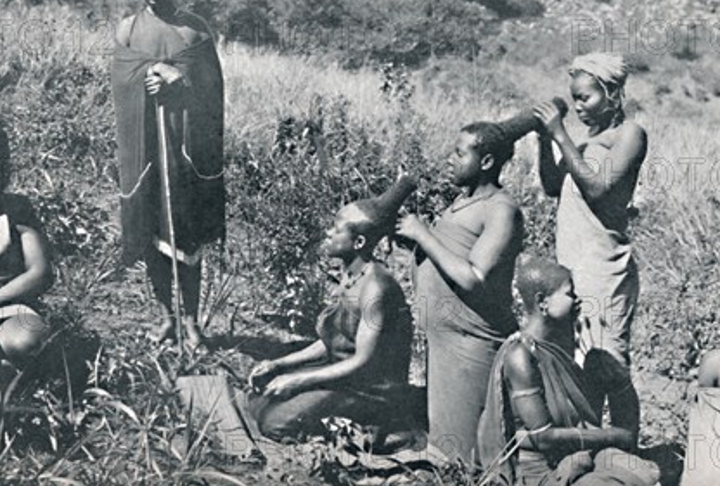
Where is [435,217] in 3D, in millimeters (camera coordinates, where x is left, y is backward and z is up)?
(-370, -5478, 128)

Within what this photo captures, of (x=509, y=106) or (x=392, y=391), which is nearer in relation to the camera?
(x=392, y=391)

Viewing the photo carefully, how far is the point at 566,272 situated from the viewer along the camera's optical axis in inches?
174

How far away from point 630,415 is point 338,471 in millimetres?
1248

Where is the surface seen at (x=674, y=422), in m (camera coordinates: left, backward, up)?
(-1.49, -5.27, -0.85)

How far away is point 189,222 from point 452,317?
1.38 meters

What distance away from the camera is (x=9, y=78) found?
246 inches

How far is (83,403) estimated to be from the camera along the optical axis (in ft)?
15.1

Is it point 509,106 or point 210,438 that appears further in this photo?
point 509,106

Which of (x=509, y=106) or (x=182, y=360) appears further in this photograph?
(x=509, y=106)

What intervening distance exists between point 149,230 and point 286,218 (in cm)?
93

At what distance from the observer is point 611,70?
4.49m

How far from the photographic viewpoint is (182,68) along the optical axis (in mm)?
4954

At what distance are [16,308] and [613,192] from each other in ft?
8.09

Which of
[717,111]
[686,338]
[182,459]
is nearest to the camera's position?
[182,459]

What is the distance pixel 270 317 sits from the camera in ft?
18.6

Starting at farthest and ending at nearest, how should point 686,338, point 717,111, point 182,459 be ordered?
point 717,111 → point 686,338 → point 182,459

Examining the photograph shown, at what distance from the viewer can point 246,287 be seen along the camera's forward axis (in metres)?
5.81

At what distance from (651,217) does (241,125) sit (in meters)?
2.66

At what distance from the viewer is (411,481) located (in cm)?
440

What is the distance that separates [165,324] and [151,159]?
760 millimetres

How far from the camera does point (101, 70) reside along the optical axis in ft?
19.7

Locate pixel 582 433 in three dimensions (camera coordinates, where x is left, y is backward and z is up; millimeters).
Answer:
(-877, -4387, -751)
